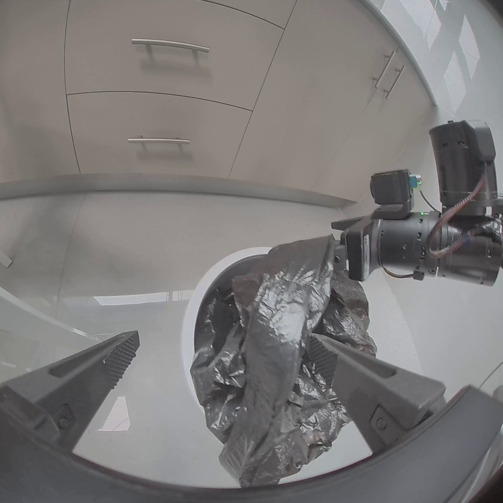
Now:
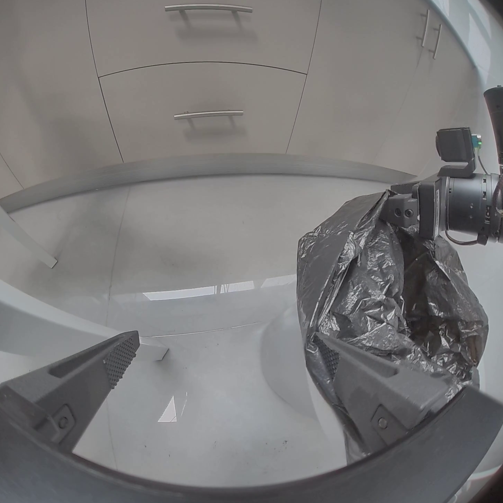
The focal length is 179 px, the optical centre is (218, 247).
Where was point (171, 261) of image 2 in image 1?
[116, 269]
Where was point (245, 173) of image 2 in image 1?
[192, 192]
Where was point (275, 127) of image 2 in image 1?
[220, 155]
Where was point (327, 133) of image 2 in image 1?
[267, 163]
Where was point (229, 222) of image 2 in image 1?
[170, 237]
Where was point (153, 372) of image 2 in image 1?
hidden
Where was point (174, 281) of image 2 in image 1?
[116, 287]
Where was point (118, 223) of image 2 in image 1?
[70, 230]
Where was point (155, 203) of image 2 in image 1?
[106, 213]
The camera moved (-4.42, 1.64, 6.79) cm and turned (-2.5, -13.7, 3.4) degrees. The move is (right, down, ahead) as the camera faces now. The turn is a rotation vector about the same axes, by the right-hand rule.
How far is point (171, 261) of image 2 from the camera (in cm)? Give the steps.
Same point in image 1: (116, 269)
Lens distortion: too large to triangulate
Depth ≈ 39.3 cm
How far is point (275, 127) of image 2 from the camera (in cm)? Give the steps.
Same point in image 1: (220, 155)
Lens distortion: too large to triangulate
Depth ≈ 39.5 cm
